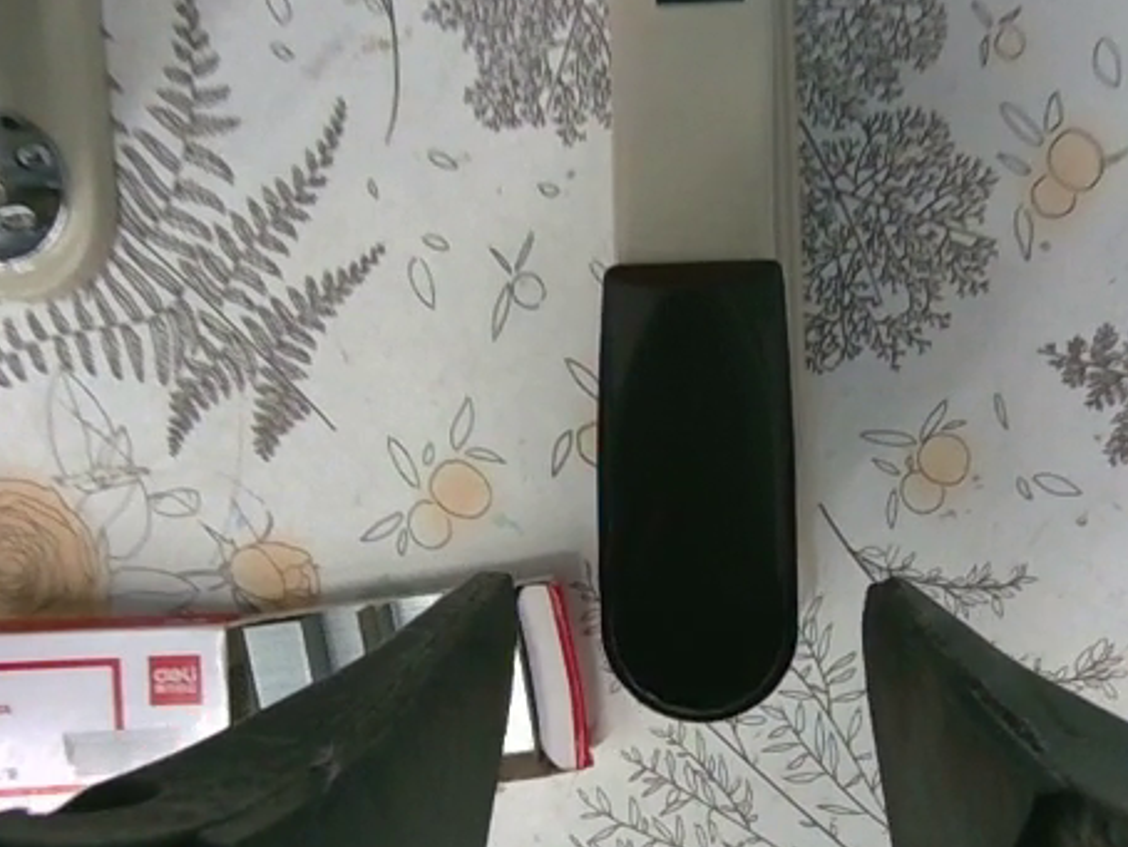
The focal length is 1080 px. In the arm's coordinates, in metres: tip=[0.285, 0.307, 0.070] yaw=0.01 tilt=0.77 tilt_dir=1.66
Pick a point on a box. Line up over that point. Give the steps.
Box: pixel (13, 711)
Spot straight below the gripper: (687, 596)
Offset right in the image ~ -0.135 m
Offset up in the image ~ -0.035 m
Image right, in the arm's axes = (cos(yaw), sin(yaw)) = (cos(0.01), sin(0.01)) = (1.000, 0.010)
Image up, in the arm's axes = (-sin(yaw), cos(yaw)) = (-0.010, 1.000)
Move = offset right * image right + offset up * image up = -0.135 * (1.000, 0.010) + (-0.035) * (-0.010, 1.000) = (-0.135, -0.036) m
Goal = tip + move = (0.285, 0.307) + (-0.135, -0.036) = (0.150, 0.271) m
Distance to move = sqrt((-0.135)**2 + (-0.036)**2) = 0.140 m
Lined up before the move (within 0.02 m)? 0.140 >= 0.02, so no
